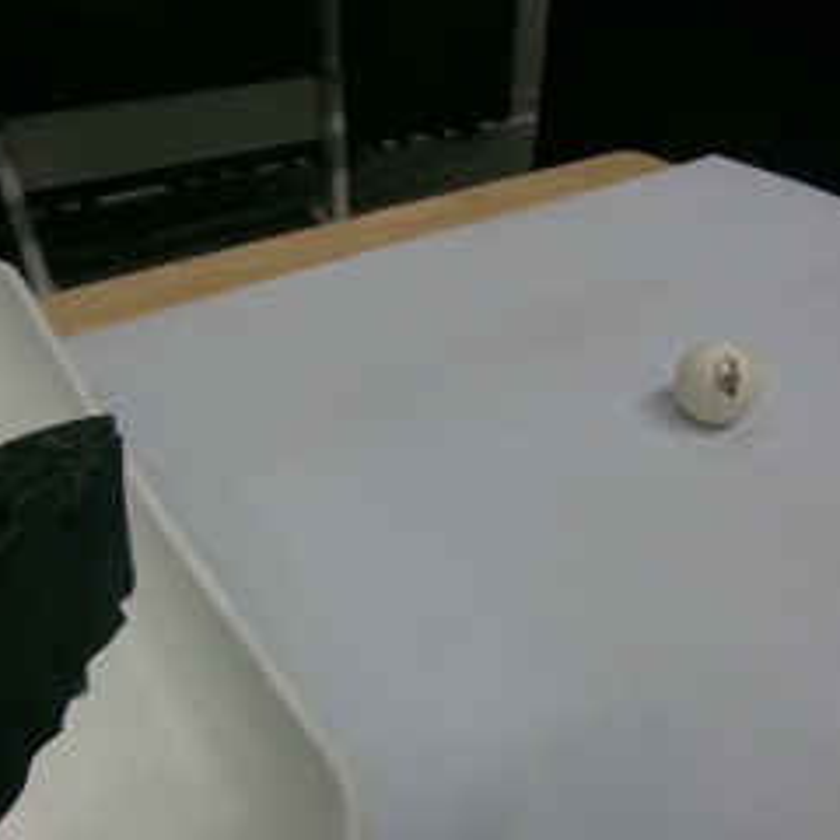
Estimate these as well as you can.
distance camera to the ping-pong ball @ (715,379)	0.35 m.
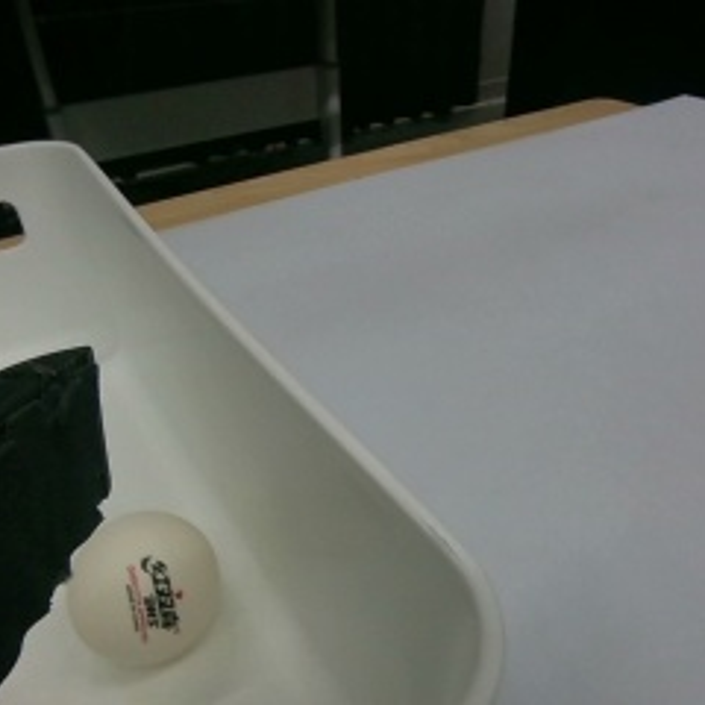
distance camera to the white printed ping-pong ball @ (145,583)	0.16 m.
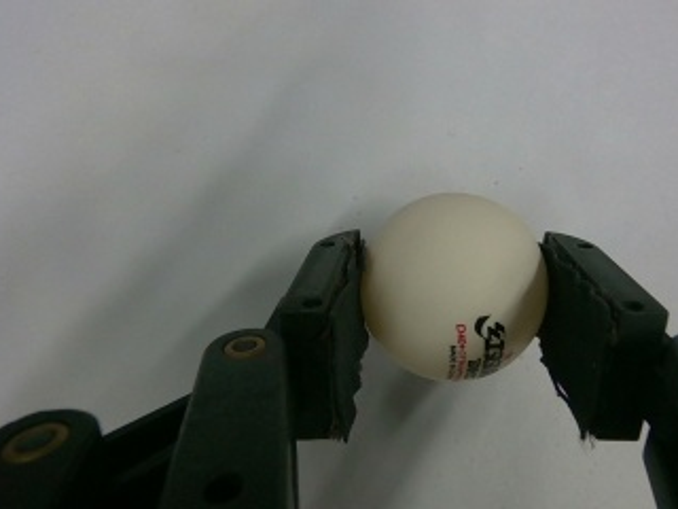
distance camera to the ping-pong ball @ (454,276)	0.07 m.
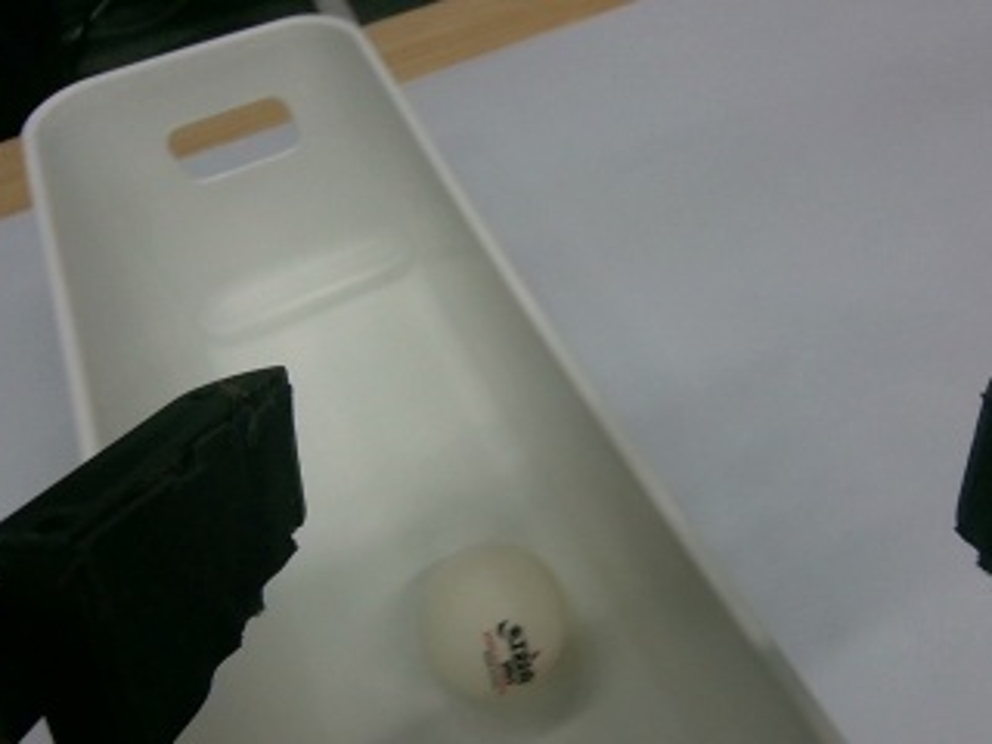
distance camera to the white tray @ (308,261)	0.27 m.
